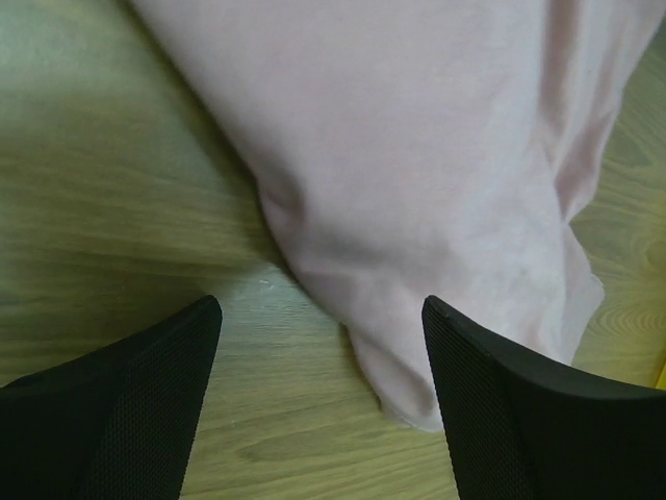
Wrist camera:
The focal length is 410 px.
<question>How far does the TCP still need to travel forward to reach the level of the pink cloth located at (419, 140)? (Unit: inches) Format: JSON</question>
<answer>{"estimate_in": 2.0}</answer>
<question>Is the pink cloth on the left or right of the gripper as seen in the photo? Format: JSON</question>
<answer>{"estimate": "right"}</answer>
